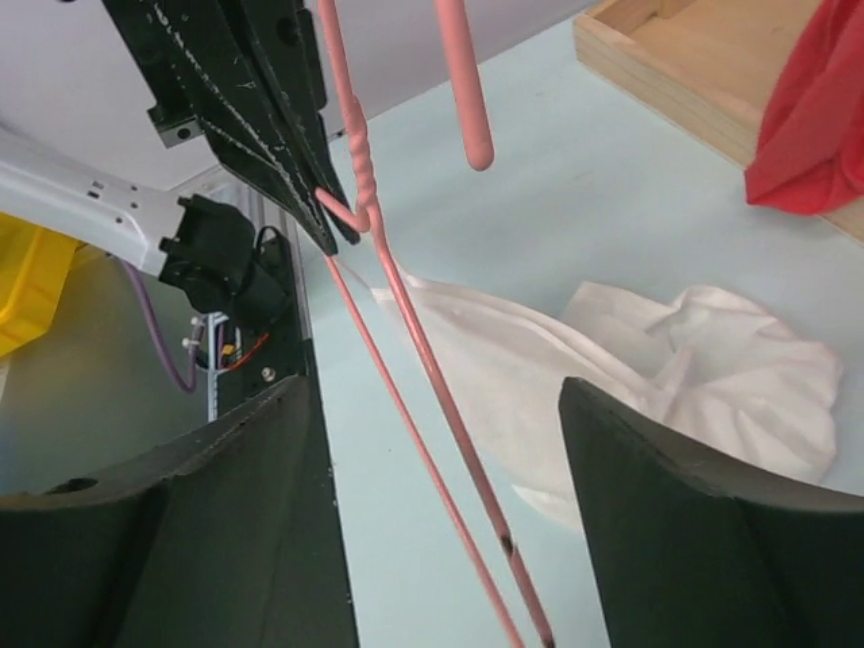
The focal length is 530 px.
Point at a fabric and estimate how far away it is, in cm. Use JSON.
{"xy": [712, 367], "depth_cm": 38.9}
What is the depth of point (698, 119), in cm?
47.1
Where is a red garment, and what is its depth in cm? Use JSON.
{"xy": [805, 169], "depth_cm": 35.4}
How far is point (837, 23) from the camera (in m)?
0.31
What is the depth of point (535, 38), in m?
0.65
